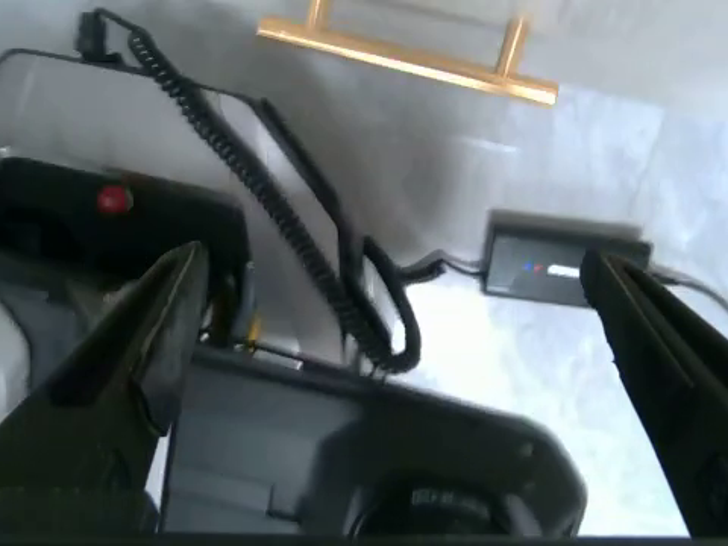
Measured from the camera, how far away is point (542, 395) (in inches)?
31.27

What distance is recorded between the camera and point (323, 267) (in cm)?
48.7

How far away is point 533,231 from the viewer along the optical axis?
0.706 metres

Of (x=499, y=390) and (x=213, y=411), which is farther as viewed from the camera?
(x=499, y=390)

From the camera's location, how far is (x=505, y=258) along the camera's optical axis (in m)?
0.703

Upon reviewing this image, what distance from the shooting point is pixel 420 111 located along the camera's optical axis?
2.291 feet

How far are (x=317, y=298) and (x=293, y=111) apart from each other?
1.123ft

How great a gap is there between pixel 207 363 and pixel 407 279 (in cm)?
49.9

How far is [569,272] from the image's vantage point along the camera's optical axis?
697 millimetres

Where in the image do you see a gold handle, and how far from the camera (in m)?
(402,61), 0.665 m

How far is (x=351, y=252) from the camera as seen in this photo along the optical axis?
0.518 meters

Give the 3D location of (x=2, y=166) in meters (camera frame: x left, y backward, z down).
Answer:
(0.380, -0.513, -0.112)

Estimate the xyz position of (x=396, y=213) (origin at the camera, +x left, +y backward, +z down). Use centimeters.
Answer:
(-4.9, -74.6, -9.1)

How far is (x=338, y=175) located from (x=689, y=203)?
50.0 centimetres

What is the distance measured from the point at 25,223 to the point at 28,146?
0.281ft

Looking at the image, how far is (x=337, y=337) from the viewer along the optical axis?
52.0cm

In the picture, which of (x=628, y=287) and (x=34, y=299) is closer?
(x=628, y=287)

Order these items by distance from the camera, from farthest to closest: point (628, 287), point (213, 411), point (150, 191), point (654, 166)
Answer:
point (654, 166) > point (150, 191) > point (213, 411) > point (628, 287)
